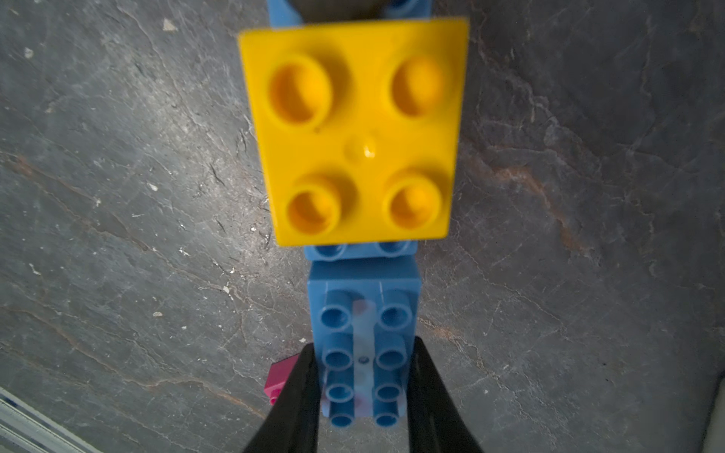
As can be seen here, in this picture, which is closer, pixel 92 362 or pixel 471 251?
pixel 471 251

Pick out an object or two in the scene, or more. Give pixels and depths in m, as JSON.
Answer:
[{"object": "long light-blue brick", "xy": [364, 298], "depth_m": 0.073}, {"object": "yellow brick", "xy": [352, 133], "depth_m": 0.041}]

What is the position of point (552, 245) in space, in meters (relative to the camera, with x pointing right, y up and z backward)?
(0.124, -0.016, -0.160)

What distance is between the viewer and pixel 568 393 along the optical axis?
21.6 cm

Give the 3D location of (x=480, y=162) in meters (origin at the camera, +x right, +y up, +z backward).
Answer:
(0.068, 0.029, -0.139)

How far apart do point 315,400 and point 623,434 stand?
344 millimetres

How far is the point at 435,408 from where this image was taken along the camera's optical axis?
6.2cm

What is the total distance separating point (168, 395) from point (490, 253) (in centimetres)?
26.9

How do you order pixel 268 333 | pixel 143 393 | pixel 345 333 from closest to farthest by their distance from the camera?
pixel 345 333 → pixel 268 333 → pixel 143 393

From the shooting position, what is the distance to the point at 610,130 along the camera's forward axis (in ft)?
0.440

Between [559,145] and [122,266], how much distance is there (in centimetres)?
26.7

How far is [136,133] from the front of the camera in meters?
0.131

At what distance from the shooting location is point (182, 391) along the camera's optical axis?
20.7 centimetres

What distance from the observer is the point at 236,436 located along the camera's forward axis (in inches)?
9.10

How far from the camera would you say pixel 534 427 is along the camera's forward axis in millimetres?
234

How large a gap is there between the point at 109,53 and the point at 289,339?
181 mm

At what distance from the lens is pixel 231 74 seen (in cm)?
12.2

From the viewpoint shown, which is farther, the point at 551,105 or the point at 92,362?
the point at 92,362
